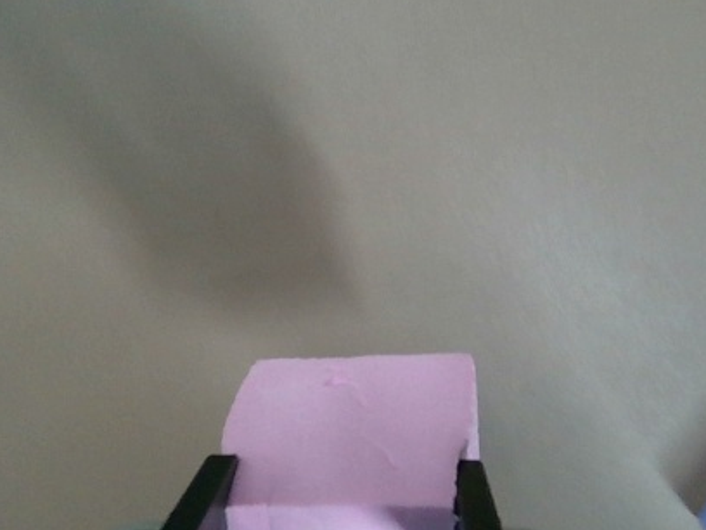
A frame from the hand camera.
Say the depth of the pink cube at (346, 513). 143 millimetres from the camera.
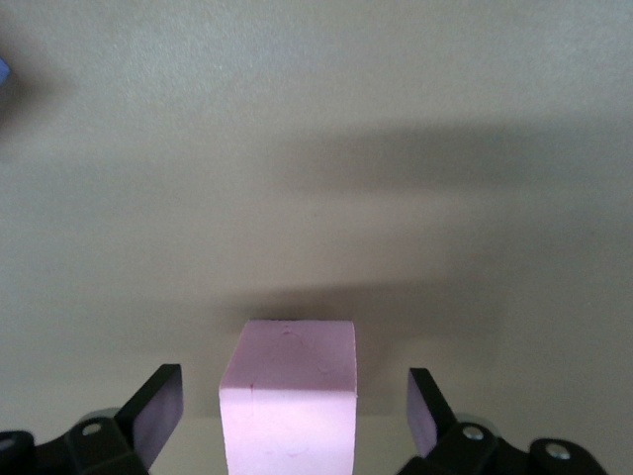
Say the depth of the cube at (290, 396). 175 millimetres from the camera.
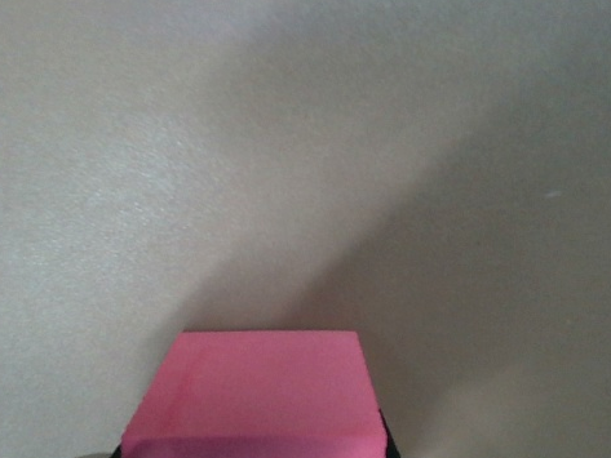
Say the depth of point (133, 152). 156 millimetres from the camera.
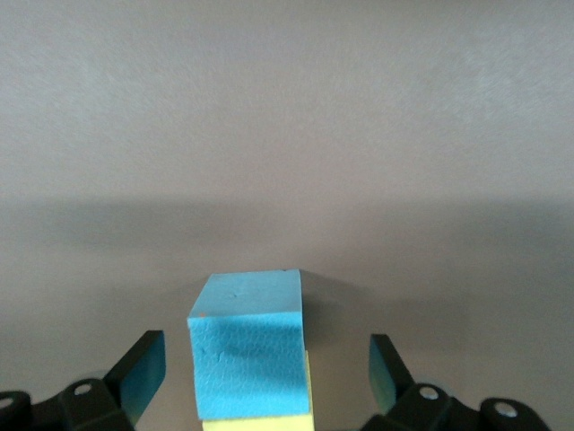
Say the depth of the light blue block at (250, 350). 176 millimetres from the camera.
